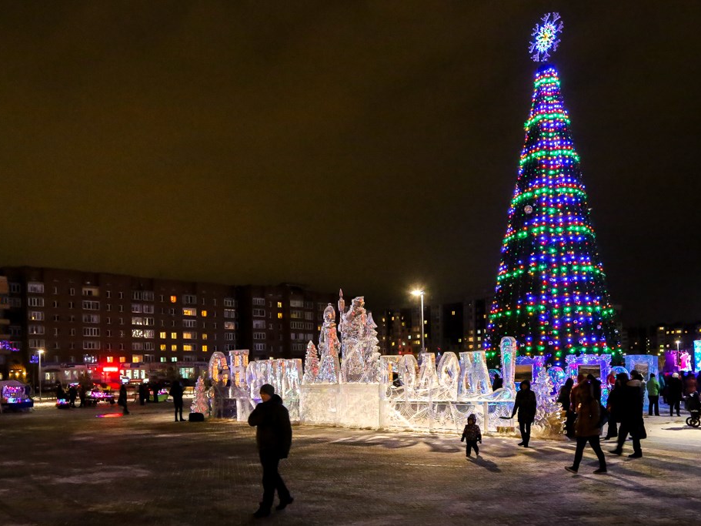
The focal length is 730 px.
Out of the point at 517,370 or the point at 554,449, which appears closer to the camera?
the point at 554,449

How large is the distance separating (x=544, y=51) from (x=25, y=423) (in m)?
28.2

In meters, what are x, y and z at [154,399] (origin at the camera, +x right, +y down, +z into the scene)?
(-12.32, 8.56, 46.05)

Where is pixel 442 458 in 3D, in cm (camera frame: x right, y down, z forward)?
(182, 387, 1442)

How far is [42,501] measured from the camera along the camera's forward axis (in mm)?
10733

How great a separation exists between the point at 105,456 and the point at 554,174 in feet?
80.2

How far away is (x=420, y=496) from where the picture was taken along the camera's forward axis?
10.3 meters

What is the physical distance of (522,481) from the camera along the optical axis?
11273 mm

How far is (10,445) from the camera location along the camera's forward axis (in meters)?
19.7

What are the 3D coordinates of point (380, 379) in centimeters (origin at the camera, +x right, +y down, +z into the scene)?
(89, 346, 2167)

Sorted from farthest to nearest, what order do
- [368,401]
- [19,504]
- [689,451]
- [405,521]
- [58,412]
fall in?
1. [58,412]
2. [368,401]
3. [689,451]
4. [19,504]
5. [405,521]

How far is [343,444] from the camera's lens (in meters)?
17.5

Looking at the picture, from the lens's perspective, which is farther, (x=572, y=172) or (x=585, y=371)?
(x=572, y=172)

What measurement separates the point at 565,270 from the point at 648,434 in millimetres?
16444

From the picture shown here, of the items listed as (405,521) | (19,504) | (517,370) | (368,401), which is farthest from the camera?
(517,370)

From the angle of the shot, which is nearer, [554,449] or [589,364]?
[554,449]

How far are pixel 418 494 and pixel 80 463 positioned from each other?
323 inches

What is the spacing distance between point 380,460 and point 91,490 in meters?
5.38

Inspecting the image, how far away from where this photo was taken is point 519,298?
35634mm

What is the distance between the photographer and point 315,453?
15814 mm

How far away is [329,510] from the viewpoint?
30.9 feet

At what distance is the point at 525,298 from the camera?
35254 millimetres

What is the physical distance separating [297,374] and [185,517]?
1533cm
